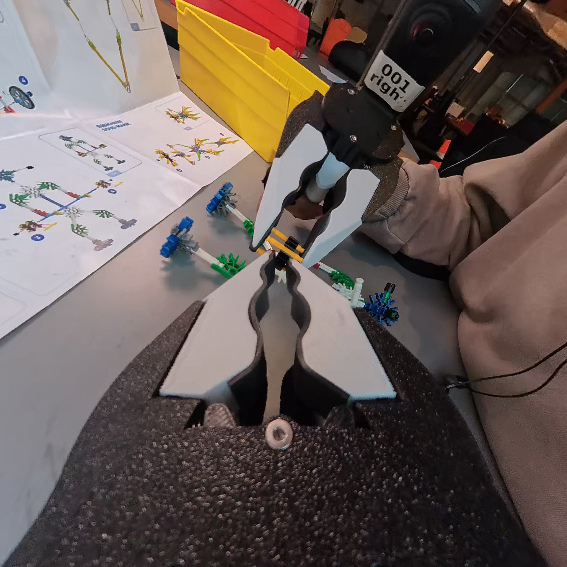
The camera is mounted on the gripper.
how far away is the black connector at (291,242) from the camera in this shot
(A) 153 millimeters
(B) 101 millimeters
A
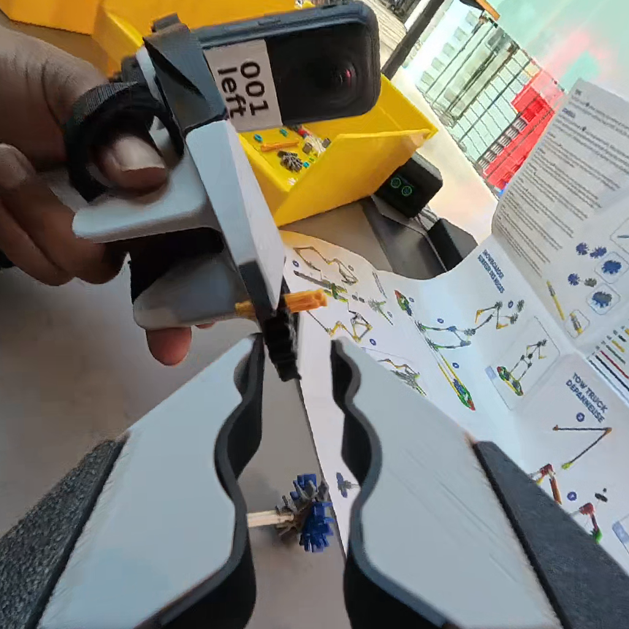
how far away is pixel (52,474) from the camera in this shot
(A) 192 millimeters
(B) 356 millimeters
A
